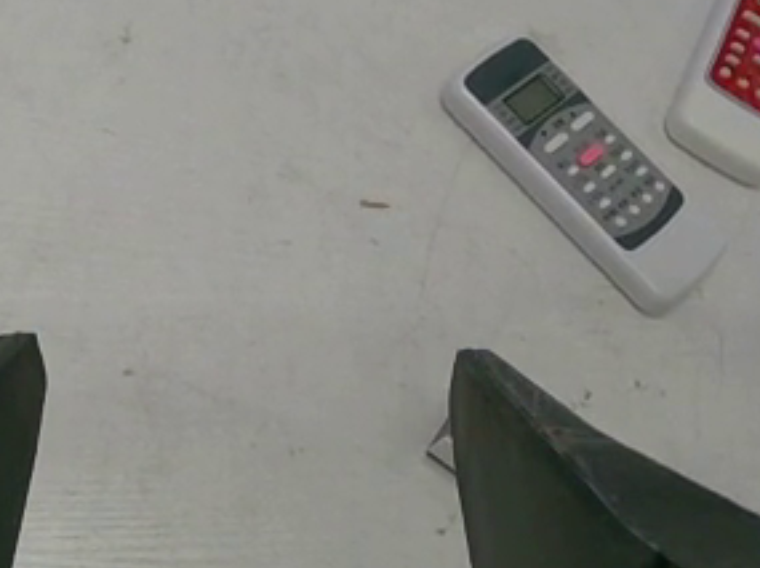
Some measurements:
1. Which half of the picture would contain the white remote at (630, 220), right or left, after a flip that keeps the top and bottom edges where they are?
left
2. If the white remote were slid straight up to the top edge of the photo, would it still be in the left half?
no
